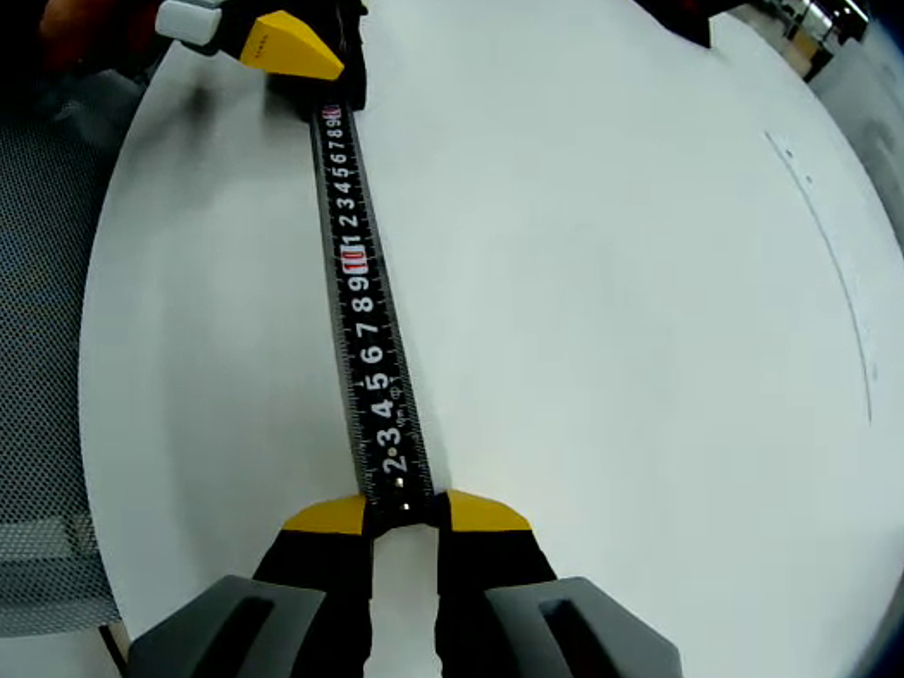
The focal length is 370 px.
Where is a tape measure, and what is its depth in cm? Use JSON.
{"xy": [386, 431], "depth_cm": 11.3}
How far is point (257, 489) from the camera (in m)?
0.13
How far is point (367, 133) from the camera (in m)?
0.18
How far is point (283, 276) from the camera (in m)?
0.16
